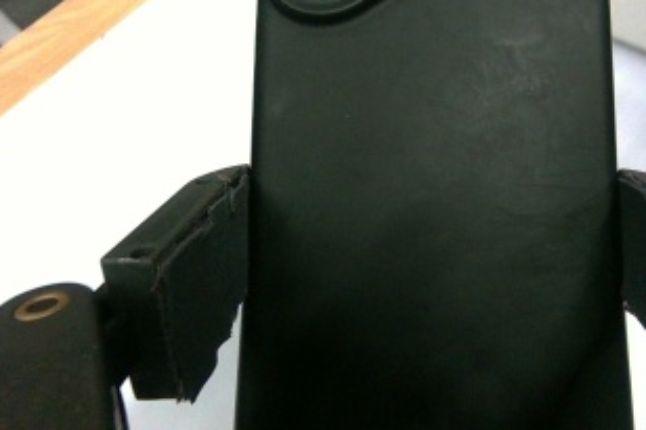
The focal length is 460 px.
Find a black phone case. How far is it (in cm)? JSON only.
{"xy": [433, 309], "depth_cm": 8.0}
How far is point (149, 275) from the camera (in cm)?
6.1
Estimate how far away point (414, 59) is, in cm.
8.4
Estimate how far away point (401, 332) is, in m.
0.081
